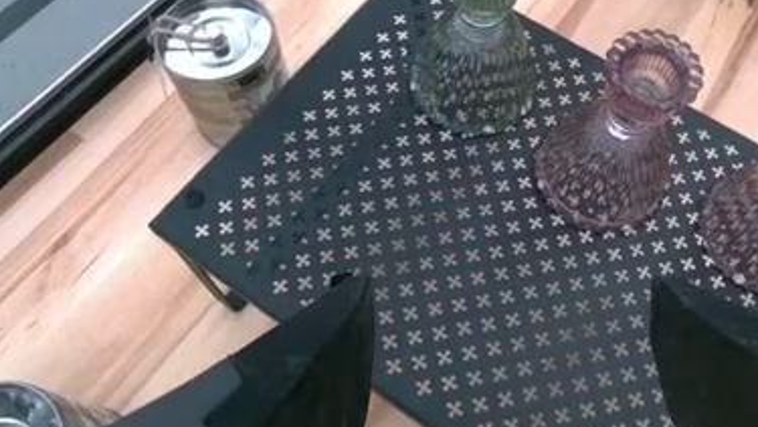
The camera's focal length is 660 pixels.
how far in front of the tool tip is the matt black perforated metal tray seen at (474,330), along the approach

16.3 centimeters from the fingertips.

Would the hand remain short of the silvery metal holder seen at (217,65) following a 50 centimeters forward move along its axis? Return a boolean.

false

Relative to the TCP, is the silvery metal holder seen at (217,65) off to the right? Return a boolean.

false

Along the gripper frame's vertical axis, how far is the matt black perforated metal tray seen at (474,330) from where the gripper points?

It's 10.3 centimeters down.

